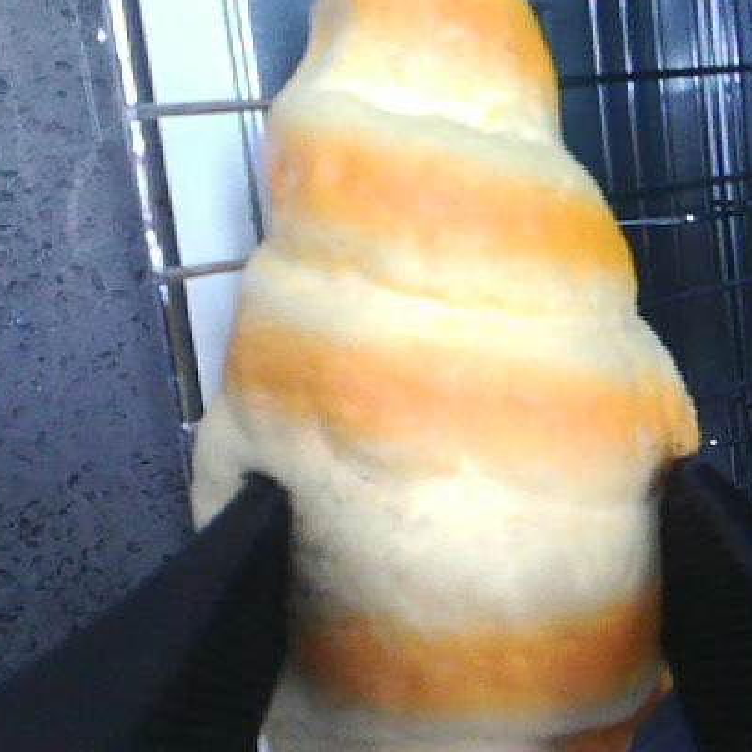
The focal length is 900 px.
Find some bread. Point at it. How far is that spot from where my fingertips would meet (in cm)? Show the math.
Where the fingertips would meet: at (491, 534), depth: about 11.7 cm
Bread: at (460, 396), depth: about 10.1 cm
Ahead = object depth - fingertip depth = 10.1 - 11.7 = -1.6 cm
Right of the fingertips: about -0.4 cm
Down from the fingertips: about -2.0 cm
Straight-line distance = sqrt(ahead^2 + right^2 + down^2) = sqrt((-1.6)^2 + (-0.4)^2 + (-2.0)^2) = 2.6 cm
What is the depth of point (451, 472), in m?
0.101
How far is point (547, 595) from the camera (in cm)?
10.0
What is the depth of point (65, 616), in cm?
18.9
